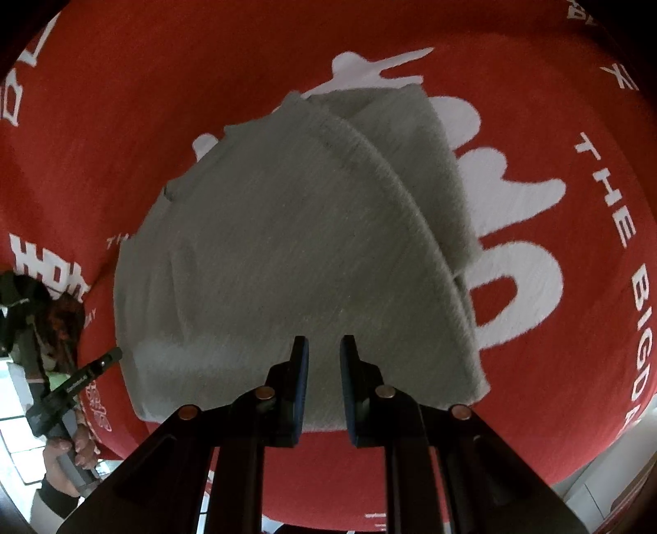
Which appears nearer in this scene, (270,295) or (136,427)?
(270,295)

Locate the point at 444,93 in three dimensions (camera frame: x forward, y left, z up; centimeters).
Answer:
(15.1, -10.1, 15.5)

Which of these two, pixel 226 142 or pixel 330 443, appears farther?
pixel 226 142

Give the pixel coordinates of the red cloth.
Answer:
(554, 123)

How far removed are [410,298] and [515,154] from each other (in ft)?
0.45

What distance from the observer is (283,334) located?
0.16 m

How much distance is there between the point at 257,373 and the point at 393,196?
14.9 centimetres

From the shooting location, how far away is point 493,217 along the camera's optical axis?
0.14m

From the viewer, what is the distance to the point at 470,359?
11.6 centimetres

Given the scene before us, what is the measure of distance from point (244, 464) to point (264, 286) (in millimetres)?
129

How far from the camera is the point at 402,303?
0.446ft

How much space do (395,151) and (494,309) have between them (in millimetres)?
126

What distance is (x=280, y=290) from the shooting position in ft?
0.54

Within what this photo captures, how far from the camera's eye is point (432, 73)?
0.513 feet

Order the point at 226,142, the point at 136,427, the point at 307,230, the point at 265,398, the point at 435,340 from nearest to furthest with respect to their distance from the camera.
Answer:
the point at 265,398, the point at 435,340, the point at 307,230, the point at 226,142, the point at 136,427

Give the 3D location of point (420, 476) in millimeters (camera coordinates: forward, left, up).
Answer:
(44, -23, -48)

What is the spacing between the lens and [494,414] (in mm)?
124

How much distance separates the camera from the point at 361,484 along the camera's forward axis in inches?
6.10
